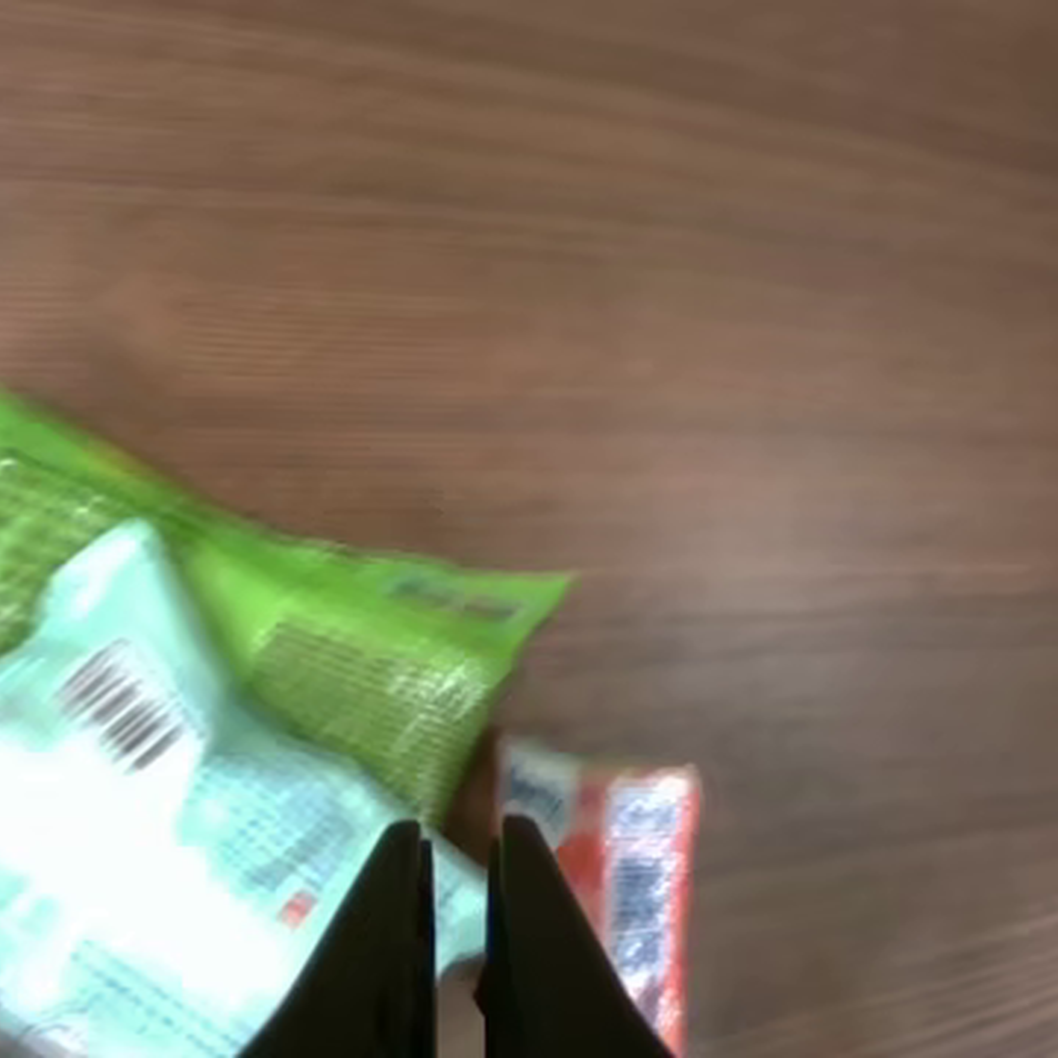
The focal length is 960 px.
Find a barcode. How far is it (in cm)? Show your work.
Pixel: (116, 695)
Edges: (83, 663), (168, 748)
Size in pixels = sqrt((168 - 83)^2 + (748 - 663)^2) = 120 px
True size ≈ 2.5 cm
Distance from the camera = focal length * true size / size in pixels = 960 * 2.5 / 120 = 20.0 cm
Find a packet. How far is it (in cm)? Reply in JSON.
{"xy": [618, 812], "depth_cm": 21.0}
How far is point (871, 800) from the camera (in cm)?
30.6
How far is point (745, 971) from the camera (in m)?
0.286
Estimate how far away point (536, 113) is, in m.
0.265
